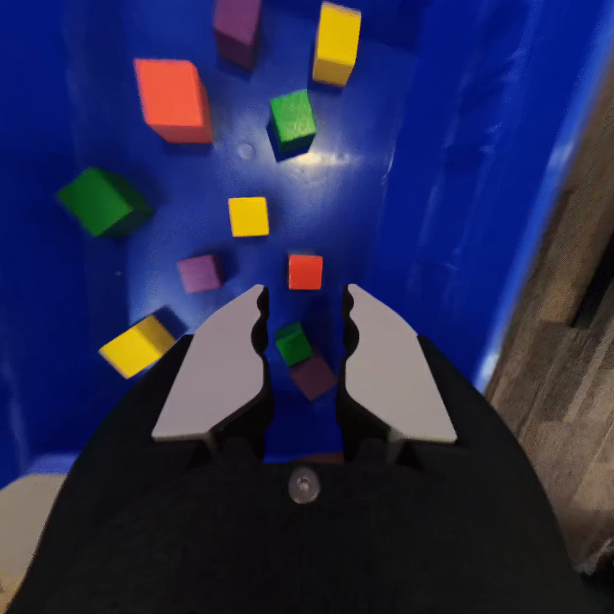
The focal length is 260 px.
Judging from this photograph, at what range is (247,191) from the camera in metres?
0.162

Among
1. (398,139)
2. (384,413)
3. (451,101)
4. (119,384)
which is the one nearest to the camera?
(384,413)

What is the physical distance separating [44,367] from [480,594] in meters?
0.200

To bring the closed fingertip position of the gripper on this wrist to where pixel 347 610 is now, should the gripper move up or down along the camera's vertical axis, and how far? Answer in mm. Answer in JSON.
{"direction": "down", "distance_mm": 52}

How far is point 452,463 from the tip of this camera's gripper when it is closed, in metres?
0.103

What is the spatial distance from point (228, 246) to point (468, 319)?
0.142 metres

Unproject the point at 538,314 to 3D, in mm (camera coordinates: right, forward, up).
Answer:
(984, 1094, -31)

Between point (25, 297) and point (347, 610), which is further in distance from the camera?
point (25, 297)

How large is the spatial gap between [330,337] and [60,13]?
0.750 feet

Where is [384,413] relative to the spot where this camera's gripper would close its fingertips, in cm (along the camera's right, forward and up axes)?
(2.1, -7.7, -3.7)

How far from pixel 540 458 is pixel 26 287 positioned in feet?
6.466

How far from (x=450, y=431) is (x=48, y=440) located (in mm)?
211

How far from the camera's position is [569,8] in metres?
0.080

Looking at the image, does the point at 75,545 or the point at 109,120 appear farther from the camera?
the point at 109,120

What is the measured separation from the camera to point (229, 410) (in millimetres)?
67

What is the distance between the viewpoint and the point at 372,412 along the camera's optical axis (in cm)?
6.6

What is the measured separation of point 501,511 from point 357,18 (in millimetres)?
199

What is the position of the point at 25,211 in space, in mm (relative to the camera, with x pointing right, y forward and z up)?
(-133, 122, 45)

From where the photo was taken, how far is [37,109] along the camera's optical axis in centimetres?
12.1

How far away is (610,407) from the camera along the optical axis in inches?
51.09

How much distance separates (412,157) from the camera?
150mm

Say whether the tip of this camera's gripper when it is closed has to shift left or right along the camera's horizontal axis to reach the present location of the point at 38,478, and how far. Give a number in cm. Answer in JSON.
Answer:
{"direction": "left", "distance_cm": 20.6}

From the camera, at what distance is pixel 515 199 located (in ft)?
0.304

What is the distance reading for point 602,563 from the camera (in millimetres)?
1650

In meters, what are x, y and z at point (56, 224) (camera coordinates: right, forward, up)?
(-0.135, 0.138, 0.045)

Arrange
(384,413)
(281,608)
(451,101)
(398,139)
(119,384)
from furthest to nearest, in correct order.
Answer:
(119,384) → (398,139) → (451,101) → (384,413) → (281,608)

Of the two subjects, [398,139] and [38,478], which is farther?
[38,478]
